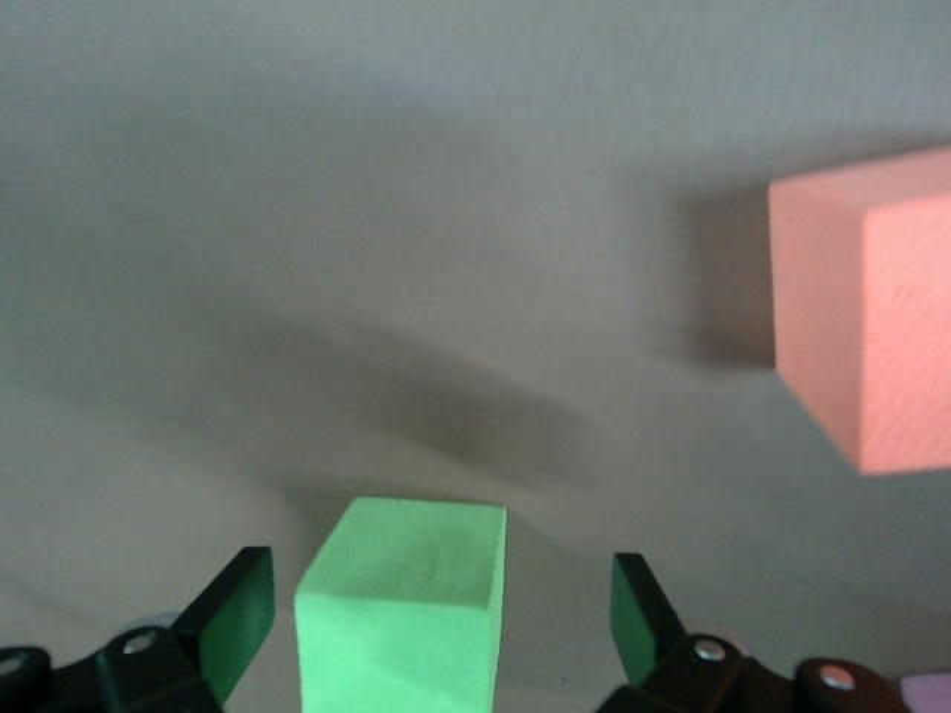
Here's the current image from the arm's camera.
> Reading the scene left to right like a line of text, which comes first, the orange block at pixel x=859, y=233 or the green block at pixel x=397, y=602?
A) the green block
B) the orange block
A) the green block
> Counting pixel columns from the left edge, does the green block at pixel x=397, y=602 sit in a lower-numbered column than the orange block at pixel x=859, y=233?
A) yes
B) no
A) yes
